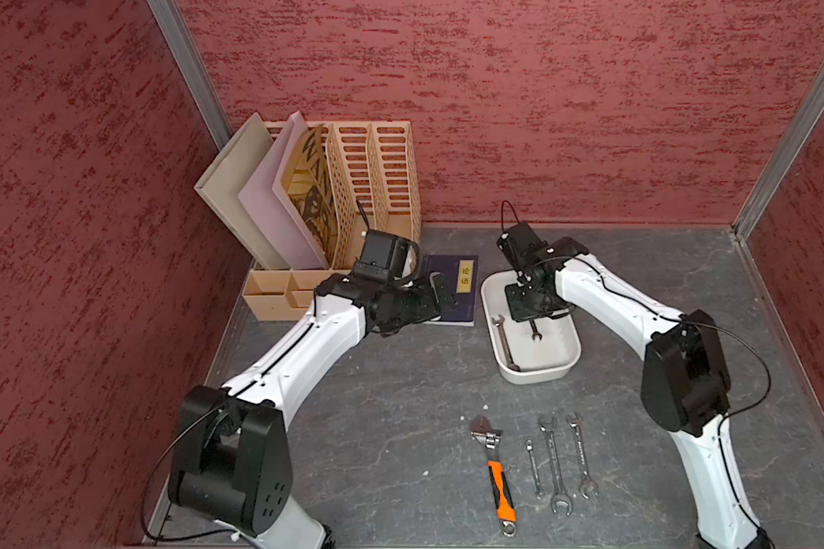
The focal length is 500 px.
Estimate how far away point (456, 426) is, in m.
0.910
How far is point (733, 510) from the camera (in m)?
0.634
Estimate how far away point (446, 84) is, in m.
0.974
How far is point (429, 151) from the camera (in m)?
1.104
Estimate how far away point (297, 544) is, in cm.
60.4
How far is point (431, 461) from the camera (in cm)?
87.1
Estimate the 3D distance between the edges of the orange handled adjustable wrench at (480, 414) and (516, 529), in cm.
20.4
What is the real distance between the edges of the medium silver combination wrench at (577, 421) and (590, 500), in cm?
13.4
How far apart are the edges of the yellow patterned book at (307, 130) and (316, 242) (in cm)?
22.6
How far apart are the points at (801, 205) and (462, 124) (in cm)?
74.0
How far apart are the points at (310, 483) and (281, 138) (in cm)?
63.7
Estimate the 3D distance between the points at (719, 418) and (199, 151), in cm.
101.6
